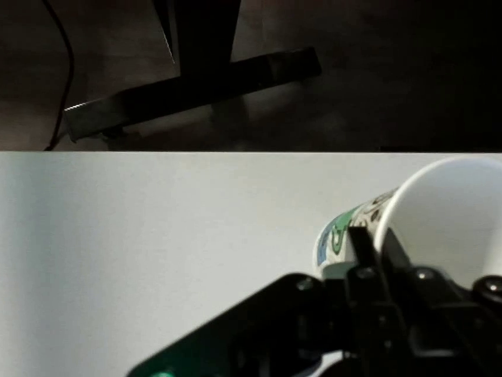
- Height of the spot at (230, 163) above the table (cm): 0.0
